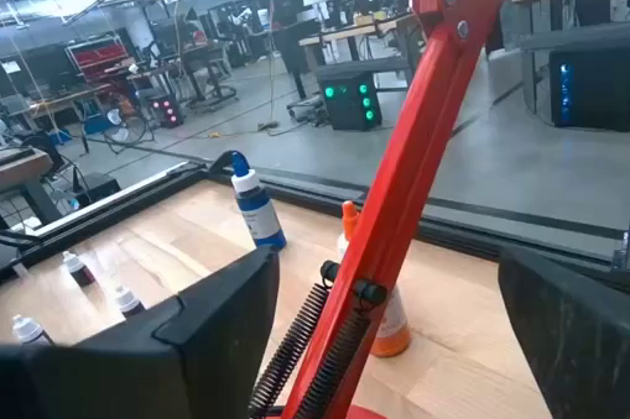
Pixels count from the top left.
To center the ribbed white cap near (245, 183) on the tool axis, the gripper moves 13 cm left and 7 cm down.
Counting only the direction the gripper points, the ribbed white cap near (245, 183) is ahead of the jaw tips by 31 cm.
